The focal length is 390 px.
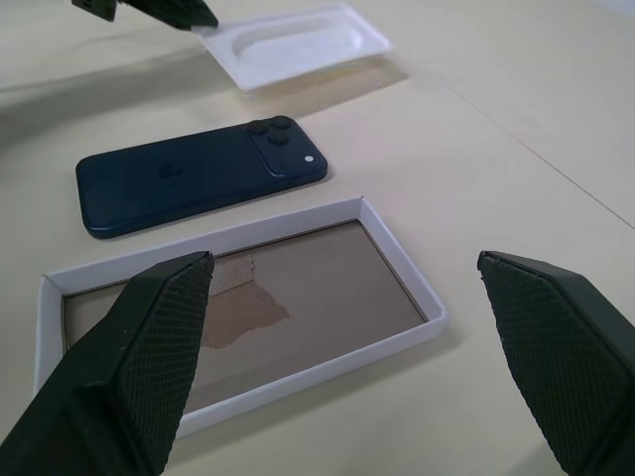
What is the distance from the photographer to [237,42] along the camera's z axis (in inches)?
13.21

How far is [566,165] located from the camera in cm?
29.4

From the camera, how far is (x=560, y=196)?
0.268 meters

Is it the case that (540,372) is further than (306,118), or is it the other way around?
(306,118)

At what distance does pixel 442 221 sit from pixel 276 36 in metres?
0.240

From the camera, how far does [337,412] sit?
0.165 m

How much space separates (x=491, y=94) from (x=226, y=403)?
352mm

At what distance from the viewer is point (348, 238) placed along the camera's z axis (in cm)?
23.5

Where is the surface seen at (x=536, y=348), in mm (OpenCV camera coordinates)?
(44, 22, 77)

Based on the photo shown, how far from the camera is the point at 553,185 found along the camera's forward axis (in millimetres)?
276

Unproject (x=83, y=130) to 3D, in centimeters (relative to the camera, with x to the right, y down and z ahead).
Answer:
(-17.5, -8.3, 29.8)

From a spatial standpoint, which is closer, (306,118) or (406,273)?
(406,273)

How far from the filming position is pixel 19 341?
184 millimetres

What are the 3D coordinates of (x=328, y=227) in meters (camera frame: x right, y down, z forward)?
(0.010, -0.006, 0.241)

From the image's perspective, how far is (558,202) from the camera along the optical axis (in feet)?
0.867

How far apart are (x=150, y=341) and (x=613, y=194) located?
12.55 inches

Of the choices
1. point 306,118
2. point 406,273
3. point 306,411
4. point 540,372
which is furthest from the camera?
point 306,118

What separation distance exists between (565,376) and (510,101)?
0.353 m

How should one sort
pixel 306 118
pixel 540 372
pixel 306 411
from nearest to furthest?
pixel 540 372 < pixel 306 411 < pixel 306 118

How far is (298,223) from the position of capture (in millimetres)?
234

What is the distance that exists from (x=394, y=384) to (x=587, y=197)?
0.204 metres

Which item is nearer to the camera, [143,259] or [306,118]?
[143,259]

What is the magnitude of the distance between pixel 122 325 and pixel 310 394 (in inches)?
4.79
